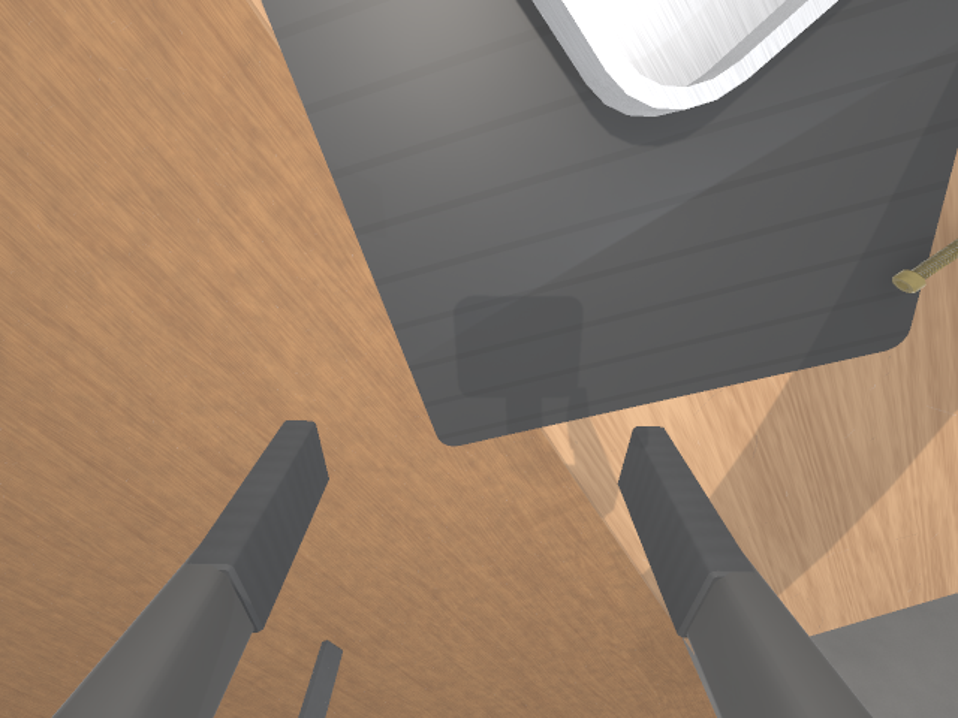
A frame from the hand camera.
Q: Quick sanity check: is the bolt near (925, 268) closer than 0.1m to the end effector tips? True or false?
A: false
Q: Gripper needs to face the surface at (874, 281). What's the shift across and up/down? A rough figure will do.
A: right: 0.16m; up: 0.01m
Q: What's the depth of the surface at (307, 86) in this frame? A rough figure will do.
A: about 0.13m
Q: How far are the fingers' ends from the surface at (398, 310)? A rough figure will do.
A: about 0.10m
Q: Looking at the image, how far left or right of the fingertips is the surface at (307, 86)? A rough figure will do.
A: left: 0.06m
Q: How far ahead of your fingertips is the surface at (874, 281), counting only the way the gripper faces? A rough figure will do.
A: about 0.09m
